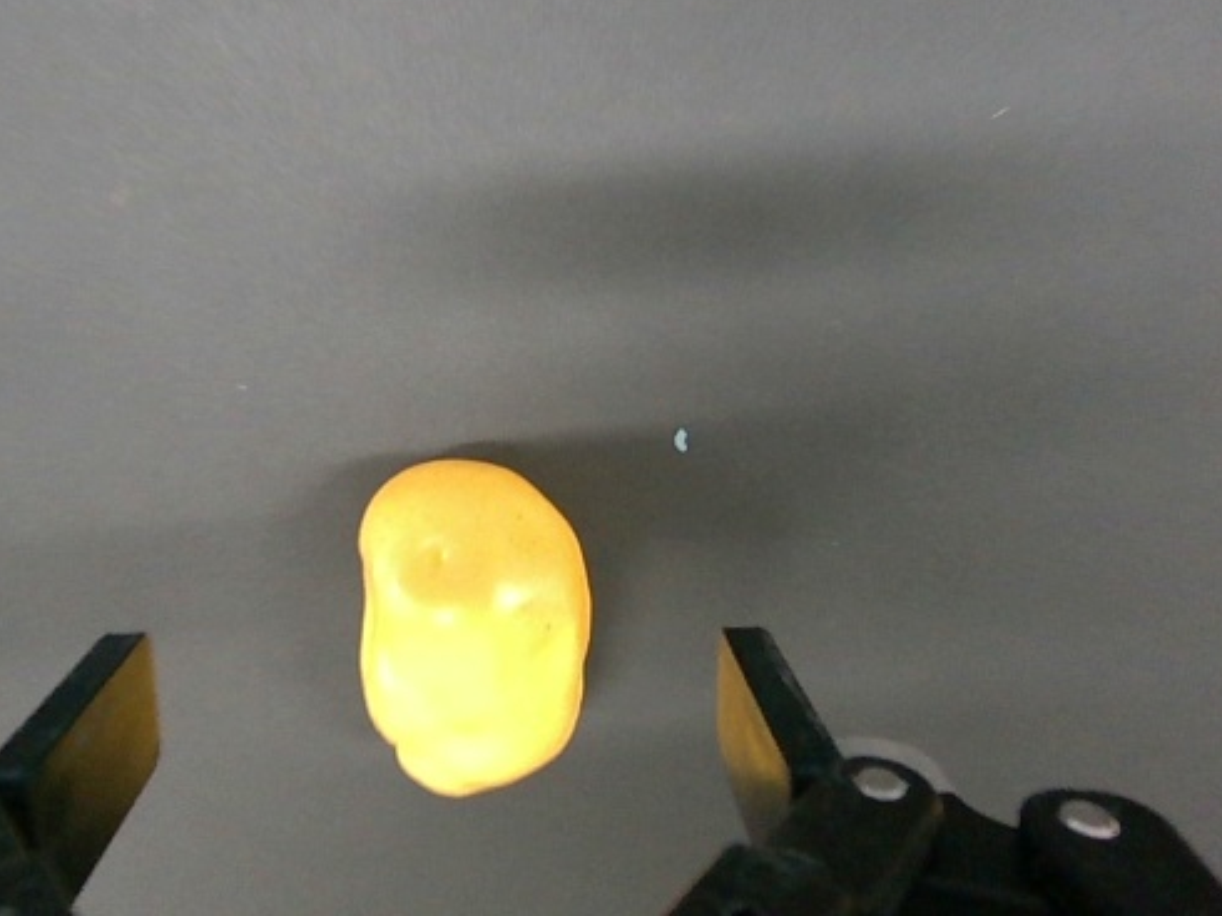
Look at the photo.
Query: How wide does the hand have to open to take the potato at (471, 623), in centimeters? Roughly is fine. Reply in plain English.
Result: Width-wise, the potato at (471, 623) comes in at 6 centimeters.
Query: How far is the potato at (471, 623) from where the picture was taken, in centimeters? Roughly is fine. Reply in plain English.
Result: The potato at (471, 623) sits 24 centimeters from the camera.
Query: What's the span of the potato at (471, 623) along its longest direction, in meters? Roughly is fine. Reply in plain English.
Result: From one end to the other, the potato at (471, 623) is roughly 0.09 meters.
